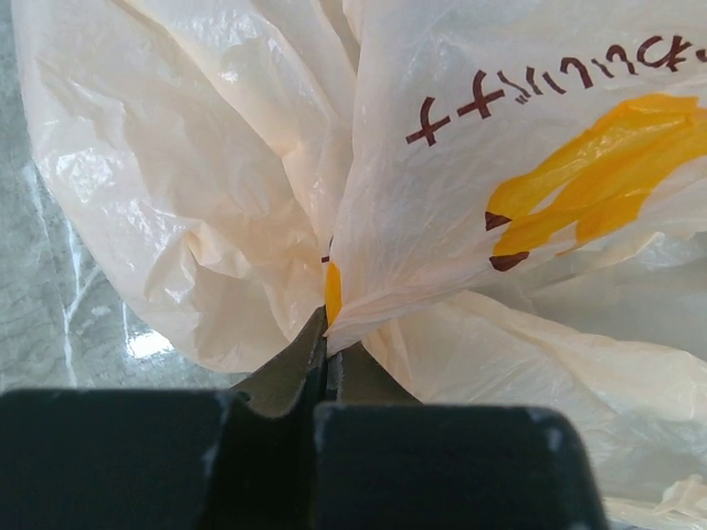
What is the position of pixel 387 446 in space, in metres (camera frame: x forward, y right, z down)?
(0.032, 0.003, 0.013)

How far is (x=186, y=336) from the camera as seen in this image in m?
0.195

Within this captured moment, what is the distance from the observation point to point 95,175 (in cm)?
18.1

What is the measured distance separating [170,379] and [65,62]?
160 millimetres

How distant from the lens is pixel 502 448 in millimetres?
31

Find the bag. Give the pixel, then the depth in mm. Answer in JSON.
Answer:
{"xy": [221, 199], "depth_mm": 195}

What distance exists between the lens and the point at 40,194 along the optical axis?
20.6 cm

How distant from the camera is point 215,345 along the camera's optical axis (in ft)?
0.668

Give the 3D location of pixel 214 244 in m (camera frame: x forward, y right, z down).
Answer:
(0.191, -0.061, -0.010)

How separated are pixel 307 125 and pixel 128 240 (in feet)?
0.301

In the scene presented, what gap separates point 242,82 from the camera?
189 millimetres

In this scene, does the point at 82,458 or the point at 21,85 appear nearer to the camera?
the point at 82,458

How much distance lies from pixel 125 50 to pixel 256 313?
0.130 m

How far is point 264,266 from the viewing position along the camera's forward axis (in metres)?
0.199

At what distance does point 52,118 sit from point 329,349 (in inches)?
6.38

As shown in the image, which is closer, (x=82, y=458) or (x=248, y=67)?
(x=82, y=458)

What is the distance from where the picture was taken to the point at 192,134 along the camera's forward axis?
0.631 feet

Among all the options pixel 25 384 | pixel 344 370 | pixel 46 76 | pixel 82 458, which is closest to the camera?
pixel 82 458
